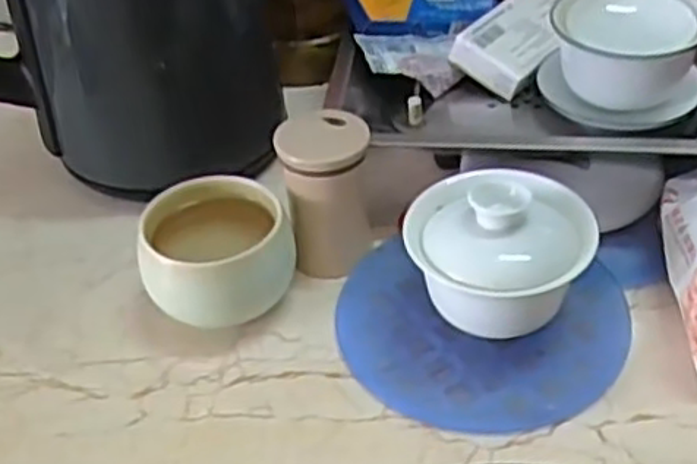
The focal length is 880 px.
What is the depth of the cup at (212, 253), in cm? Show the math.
Edge pixels: (136, 251), (296, 251)
True size ≈ 8.7 cm
Size in pixels = 296 − 136 = 160 px
Depth = focal length × true size / size in pixels = 880 × 8.7 / 160 = 47.8 cm
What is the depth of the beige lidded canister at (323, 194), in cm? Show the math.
Edge pixels: (313, 110), (346, 276)
True size ≈ 9.6 cm
Size in pixels = √((346 − 313)² + (276 − 110)²) = 169 px
Depth = focal length × true size / size in pixels = 880 × 9.6 / 169 = 50.0 cm
